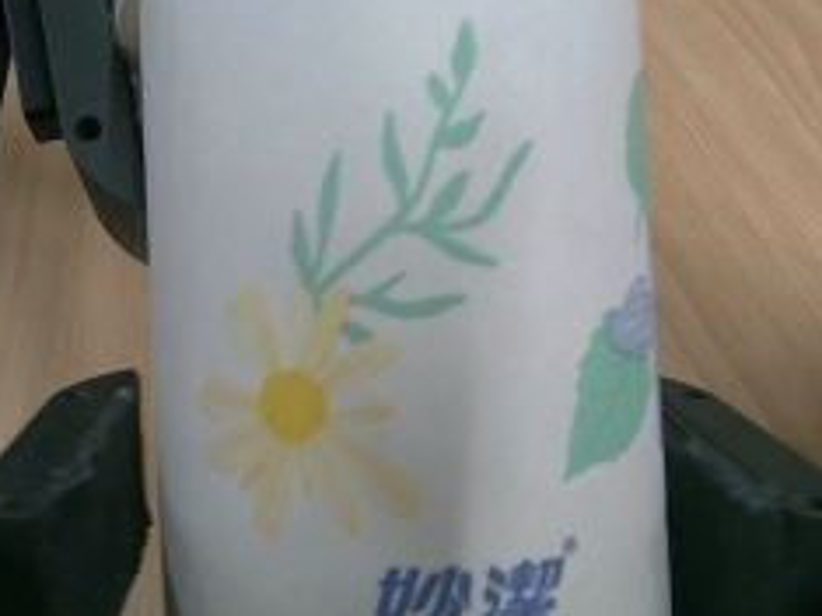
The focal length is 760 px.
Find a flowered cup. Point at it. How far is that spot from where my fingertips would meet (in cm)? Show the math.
Where the fingertips would meet: pixel (366, 421), depth ≈ 11.2 cm
Flowered cup: pixel (414, 456), depth ≈ 6.5 cm
Forward = object depth - fingertip depth = 6.5 - 11.2 = -4.7 cm
Right of the fingertips ≈ 0.0 cm
Down from the fingertips ≈ 0.0 cm
Distance = sqrt(forward^2 + right^2 + down^2) = sqrt((-4.7)^2 + 0.0^2 + 0.0^2) = 4.7 cm
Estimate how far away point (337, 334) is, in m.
0.07
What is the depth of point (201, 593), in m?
0.07
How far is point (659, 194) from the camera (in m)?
0.26
